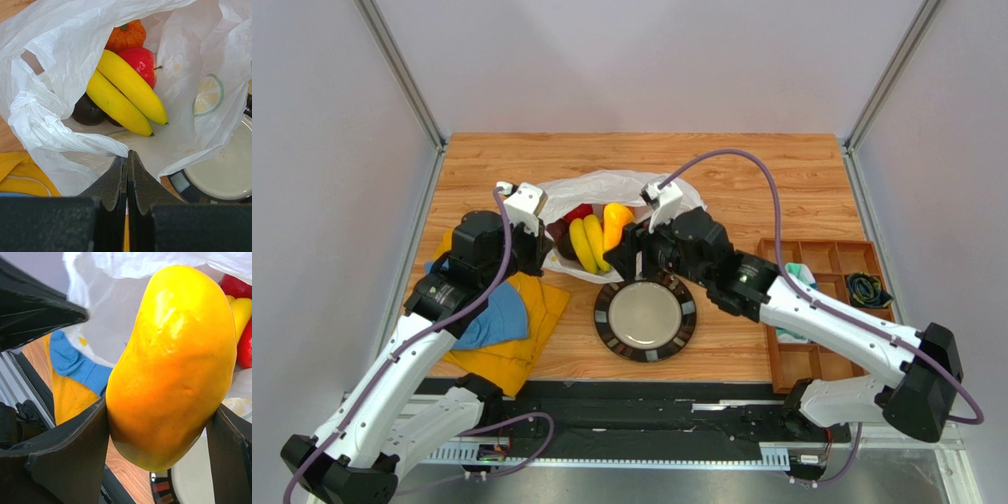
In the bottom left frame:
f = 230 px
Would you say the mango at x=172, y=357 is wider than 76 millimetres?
nope

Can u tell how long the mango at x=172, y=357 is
10.4 centimetres

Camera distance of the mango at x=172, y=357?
9.3 centimetres

